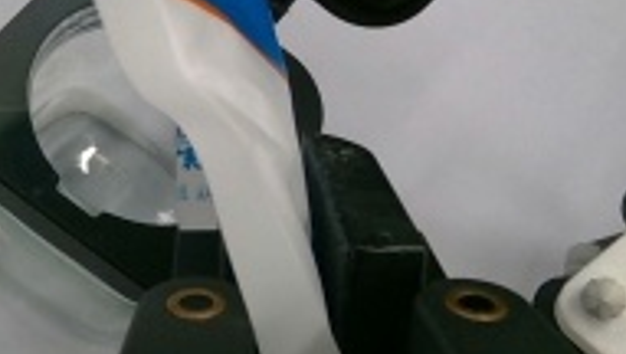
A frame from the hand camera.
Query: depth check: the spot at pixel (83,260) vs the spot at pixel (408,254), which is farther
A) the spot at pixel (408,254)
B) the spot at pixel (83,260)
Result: B
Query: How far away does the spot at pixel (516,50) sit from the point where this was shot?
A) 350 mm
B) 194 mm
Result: A
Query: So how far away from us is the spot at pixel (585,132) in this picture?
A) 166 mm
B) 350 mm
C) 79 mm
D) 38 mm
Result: B
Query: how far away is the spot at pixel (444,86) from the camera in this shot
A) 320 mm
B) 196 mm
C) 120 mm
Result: A
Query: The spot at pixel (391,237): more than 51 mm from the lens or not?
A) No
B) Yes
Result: B
